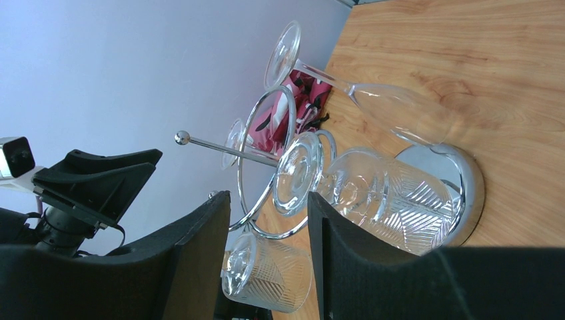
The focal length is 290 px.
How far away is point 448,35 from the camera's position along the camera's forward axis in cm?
41.0

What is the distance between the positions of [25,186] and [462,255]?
0.427 meters

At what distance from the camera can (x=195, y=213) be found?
0.107 meters

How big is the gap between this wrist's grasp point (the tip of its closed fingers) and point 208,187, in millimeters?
779

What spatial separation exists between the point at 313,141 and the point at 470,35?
33.4 centimetres

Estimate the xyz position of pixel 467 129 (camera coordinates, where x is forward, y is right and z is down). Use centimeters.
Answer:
(34.1, 22.6, -3.5)

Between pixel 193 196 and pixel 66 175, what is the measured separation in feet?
1.890

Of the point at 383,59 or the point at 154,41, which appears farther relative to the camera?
the point at 154,41

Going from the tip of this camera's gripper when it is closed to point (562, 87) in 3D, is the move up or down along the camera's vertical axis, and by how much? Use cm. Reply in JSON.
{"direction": "up", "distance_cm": 8.6}

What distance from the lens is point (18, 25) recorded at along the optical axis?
2.048 ft

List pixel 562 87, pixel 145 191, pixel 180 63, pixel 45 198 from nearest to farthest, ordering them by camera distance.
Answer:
pixel 562 87, pixel 45 198, pixel 180 63, pixel 145 191

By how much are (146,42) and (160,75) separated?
81 millimetres

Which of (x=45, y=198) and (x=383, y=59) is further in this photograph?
(x=383, y=59)

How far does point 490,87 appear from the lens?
0.330 metres

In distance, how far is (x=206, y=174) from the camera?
2.866ft

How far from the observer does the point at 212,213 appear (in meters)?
0.107

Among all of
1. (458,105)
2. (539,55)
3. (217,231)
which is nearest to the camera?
(217,231)

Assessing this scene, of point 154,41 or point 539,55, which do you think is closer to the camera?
point 539,55

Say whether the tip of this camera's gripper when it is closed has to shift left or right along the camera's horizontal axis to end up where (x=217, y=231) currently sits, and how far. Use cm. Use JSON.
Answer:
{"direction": "left", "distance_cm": 1.9}

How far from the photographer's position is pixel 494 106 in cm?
31.9

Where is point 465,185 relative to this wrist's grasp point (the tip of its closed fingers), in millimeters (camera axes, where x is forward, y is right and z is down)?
(154, 204, 9)

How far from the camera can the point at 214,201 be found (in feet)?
0.403

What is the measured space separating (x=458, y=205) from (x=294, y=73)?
0.549 meters

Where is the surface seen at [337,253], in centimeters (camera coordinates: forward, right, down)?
(7.1, 1.4, 2.3)

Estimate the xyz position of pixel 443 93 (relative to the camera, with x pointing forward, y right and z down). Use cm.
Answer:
(38.9, 22.4, -8.8)

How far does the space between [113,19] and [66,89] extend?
0.689 ft

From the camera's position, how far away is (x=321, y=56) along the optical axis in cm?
80.5
